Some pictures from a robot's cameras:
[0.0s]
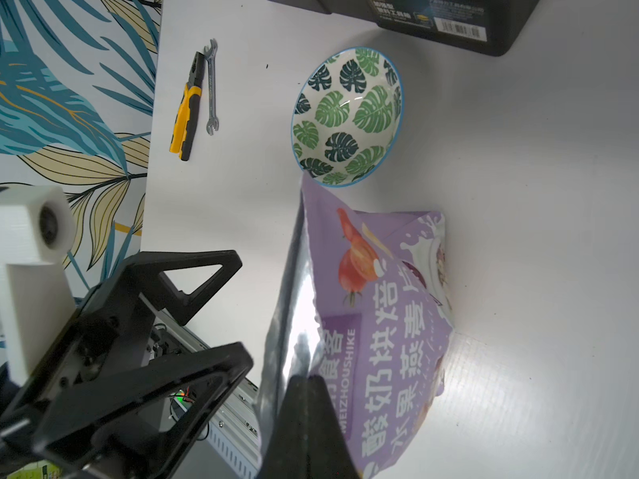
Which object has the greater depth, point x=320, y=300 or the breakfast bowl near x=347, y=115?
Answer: breakfast bowl near x=347, y=115
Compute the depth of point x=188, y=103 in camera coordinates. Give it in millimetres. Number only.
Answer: 467
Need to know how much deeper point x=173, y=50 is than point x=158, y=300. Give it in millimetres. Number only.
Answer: 308
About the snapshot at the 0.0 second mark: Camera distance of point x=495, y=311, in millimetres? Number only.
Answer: 246
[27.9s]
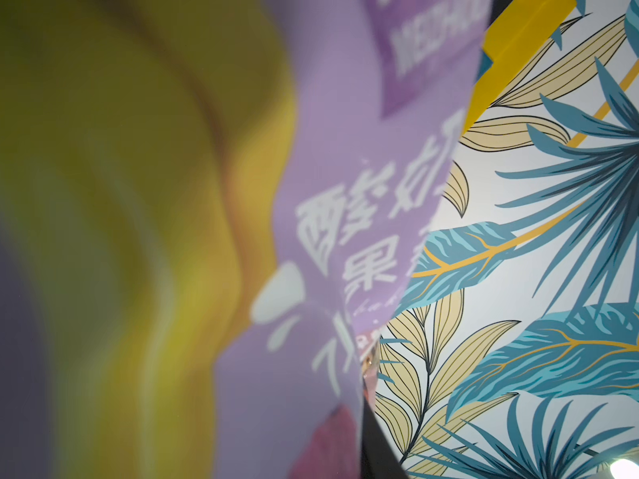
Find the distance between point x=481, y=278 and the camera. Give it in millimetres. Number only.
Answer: 566
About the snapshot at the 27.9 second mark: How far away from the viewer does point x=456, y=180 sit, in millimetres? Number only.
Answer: 528
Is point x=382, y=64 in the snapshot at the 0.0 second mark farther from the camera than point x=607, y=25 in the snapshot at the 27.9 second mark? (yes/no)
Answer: No.
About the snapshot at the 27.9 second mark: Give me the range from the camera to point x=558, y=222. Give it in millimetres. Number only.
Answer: 525
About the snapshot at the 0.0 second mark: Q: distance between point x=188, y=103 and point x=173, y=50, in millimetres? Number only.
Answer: 152
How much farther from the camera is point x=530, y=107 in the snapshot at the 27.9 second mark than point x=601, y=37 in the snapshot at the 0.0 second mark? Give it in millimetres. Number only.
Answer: 280
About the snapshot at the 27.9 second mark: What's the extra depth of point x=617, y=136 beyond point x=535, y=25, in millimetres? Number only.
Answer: 212
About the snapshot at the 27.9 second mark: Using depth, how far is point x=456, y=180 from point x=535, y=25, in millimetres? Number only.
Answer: 277
